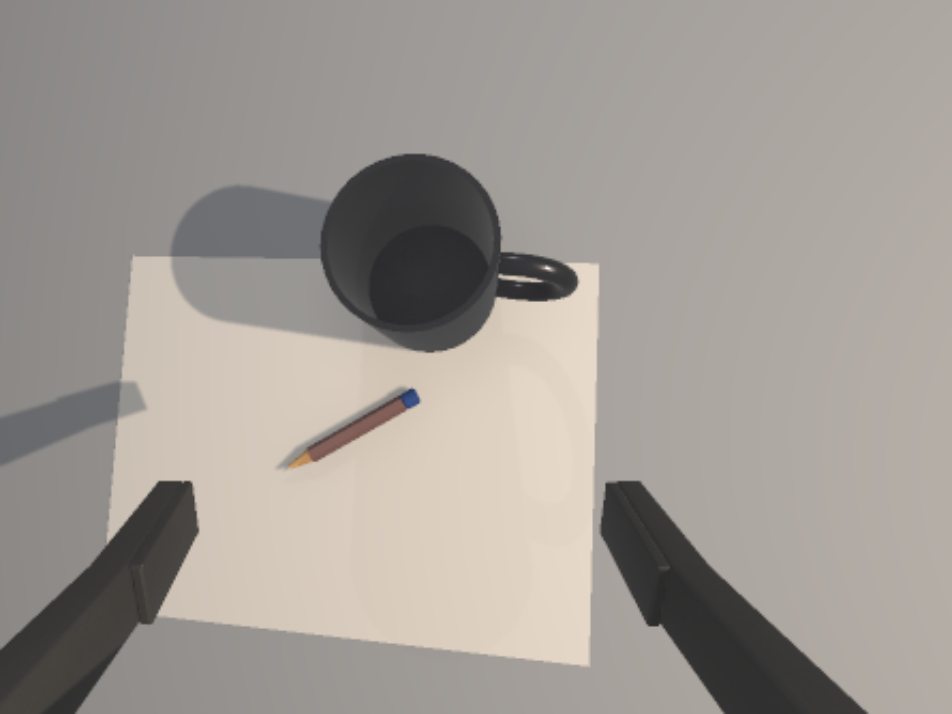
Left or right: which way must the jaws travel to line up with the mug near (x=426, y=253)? Right.
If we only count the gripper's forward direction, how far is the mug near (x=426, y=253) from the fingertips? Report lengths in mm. 219 millimeters.
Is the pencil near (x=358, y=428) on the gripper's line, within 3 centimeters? Nope.
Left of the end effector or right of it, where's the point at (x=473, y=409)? Right.
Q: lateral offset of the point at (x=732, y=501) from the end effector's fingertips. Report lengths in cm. Right: 17.2 centimeters.
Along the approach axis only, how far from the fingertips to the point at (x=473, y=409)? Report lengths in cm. 18.3 centimeters.
